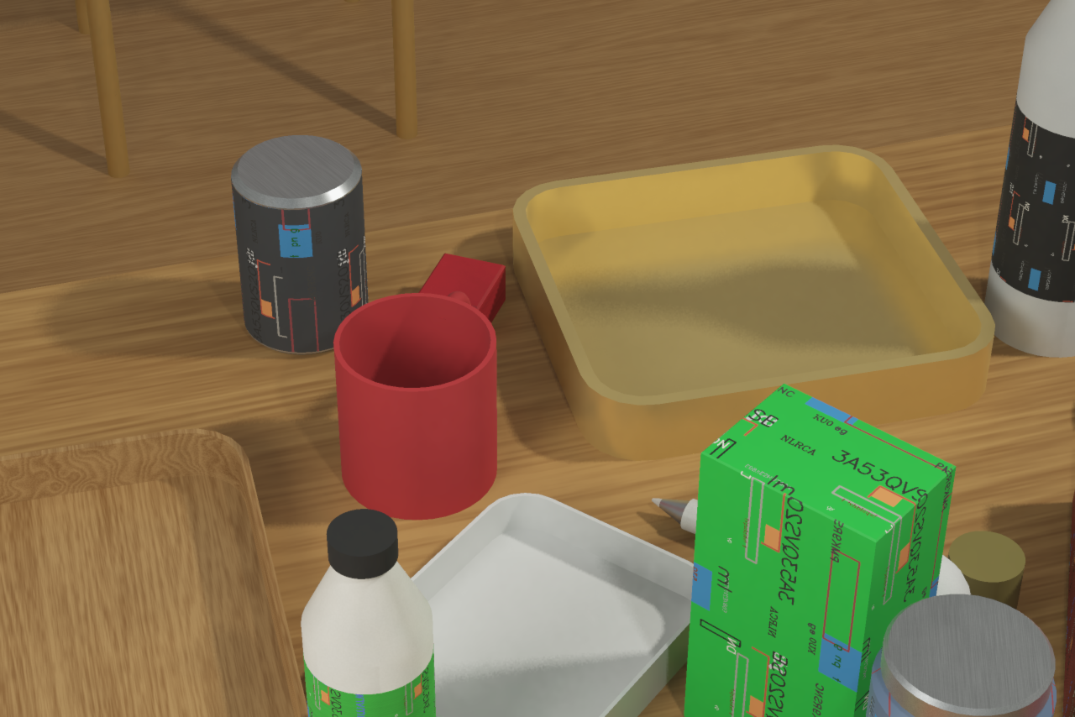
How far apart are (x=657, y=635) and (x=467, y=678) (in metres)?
0.100

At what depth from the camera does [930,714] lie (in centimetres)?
92.4

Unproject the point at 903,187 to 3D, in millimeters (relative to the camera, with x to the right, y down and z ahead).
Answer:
(225, -105, 1413)

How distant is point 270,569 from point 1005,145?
0.634 meters

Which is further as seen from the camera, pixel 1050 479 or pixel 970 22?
pixel 970 22

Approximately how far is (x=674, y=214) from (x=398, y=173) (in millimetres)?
1546

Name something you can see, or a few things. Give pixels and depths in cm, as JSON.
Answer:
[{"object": "cylinder", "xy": [989, 565], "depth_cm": 115.8}, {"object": "mug", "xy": [417, 428], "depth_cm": 118.8}]

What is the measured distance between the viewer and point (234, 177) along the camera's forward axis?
129.4 cm

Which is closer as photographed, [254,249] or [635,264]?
[254,249]

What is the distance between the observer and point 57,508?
1229 mm

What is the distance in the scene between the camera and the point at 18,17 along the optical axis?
10.751ft

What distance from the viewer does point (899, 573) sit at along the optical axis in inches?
39.47

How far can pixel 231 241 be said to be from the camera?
2.838 m

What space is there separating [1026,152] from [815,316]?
166mm

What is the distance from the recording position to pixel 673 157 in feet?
9.824

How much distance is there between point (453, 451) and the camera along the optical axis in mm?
1204

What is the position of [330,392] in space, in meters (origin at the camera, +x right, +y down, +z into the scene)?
(-0.119, 0.020, 1.313)

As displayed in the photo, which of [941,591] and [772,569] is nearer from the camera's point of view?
[772,569]
